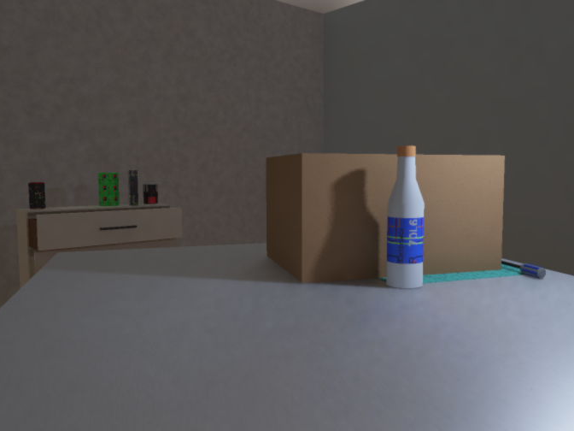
### How far is the screwdriver @ (529,269) from me, looking through this camera?
911 mm.

### Please identify which of the spot at pixel (448,216) and the spot at pixel (272,259) is nearest the camera.
The spot at pixel (448,216).

### what depth is the spot at pixel (418,229) at
829 mm.

### Let me check the distance from the screwdriver @ (529,269) to the spot at pixel (69,234).
1970 mm.

